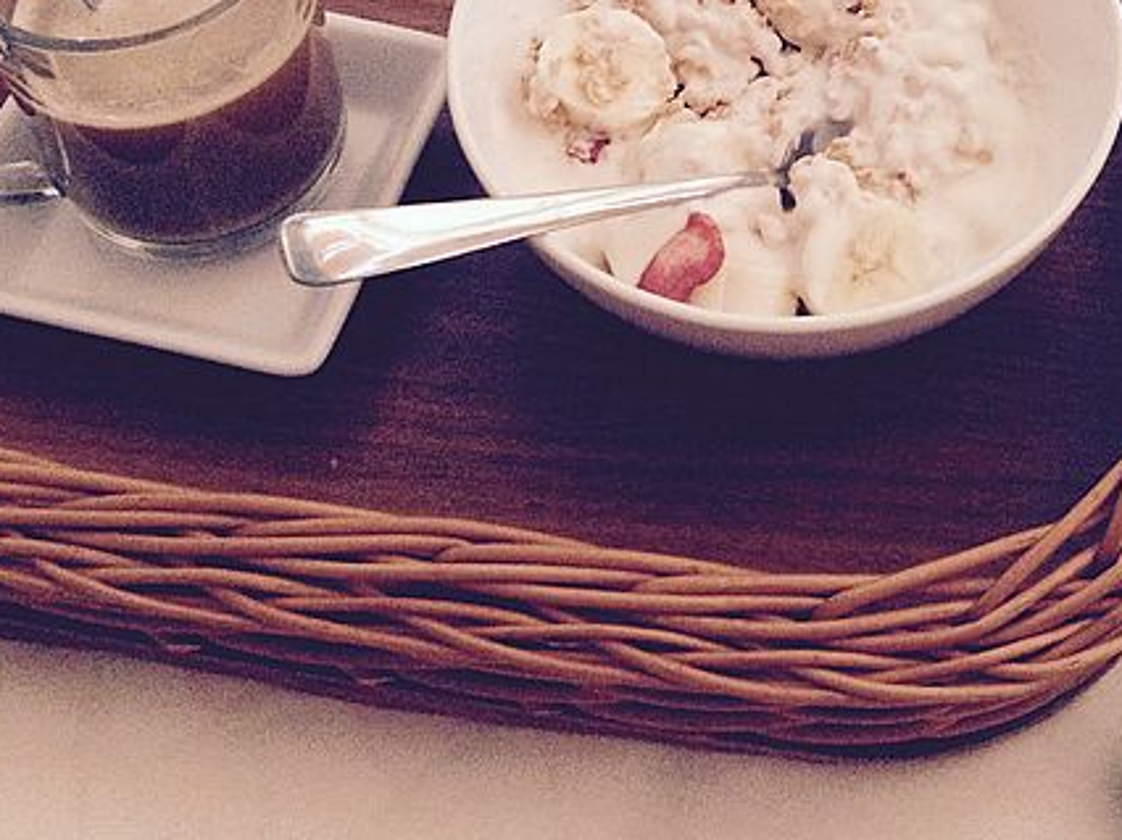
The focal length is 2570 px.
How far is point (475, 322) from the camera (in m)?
0.584
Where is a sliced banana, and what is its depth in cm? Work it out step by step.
Position in the image: (599, 72)
Edges: (533, 64), (672, 80)
Span in the image = √((672 - 533)² + (80 - 64)²) = 140 px
True span ≈ 3.3 cm
Depth = focal length · true span / span in the image = 2570 · 3.3 / 140 = 60.6 cm
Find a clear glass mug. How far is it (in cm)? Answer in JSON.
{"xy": [154, 51], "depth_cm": 54.9}
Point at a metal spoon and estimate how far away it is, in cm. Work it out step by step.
Position in the image: (499, 217)
Edges: (283, 254), (846, 127)
Span in the image = √((846 - 283)² + (254 - 127)²) = 577 px
True span ≈ 12.3 cm
Depth = focal length · true span / span in the image = 2570 · 12.3 / 577 = 54.8 cm
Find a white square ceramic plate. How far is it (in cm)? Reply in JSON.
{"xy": [214, 288], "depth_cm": 58.1}
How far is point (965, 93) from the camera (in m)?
0.596
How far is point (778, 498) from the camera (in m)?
0.558
